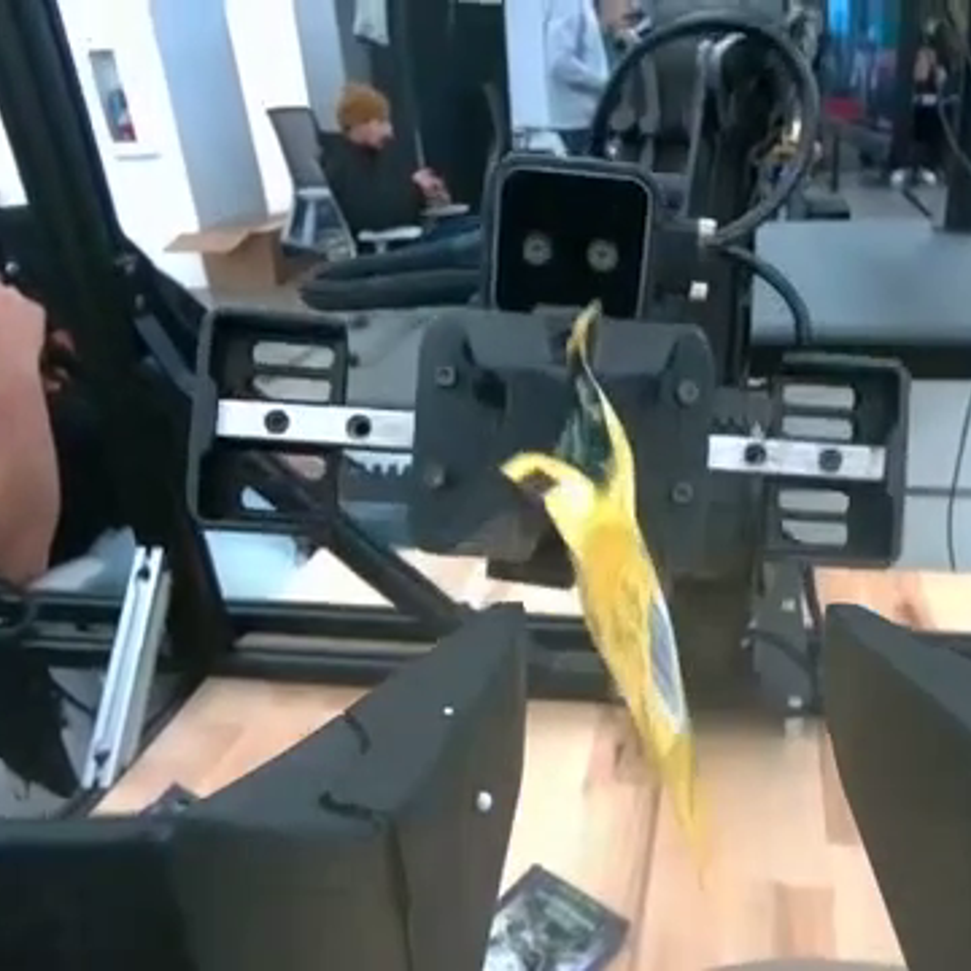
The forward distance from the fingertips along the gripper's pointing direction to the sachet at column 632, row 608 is 0.9 centimetres.
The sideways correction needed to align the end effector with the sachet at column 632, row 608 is 0.6 centimetres to the left.
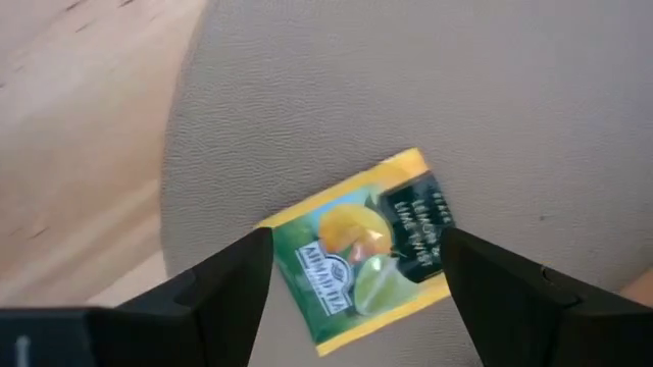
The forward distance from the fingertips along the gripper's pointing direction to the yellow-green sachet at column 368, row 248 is 2.4 centimetres.
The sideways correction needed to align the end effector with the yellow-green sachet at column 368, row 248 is 0.6 centimetres to the right.
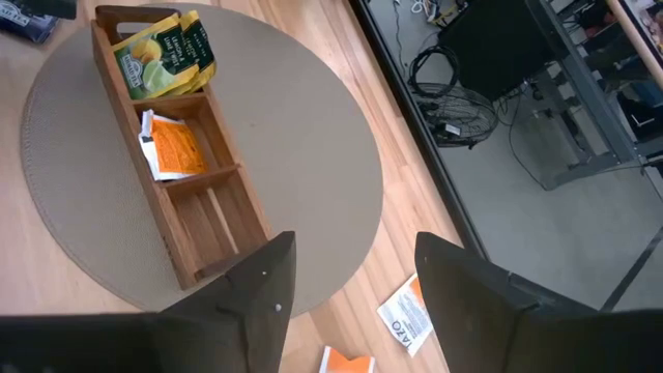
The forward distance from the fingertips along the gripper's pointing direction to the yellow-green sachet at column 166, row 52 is 23.0 centimetres.
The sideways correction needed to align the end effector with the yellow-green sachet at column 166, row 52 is 15.8 centimetres to the left.
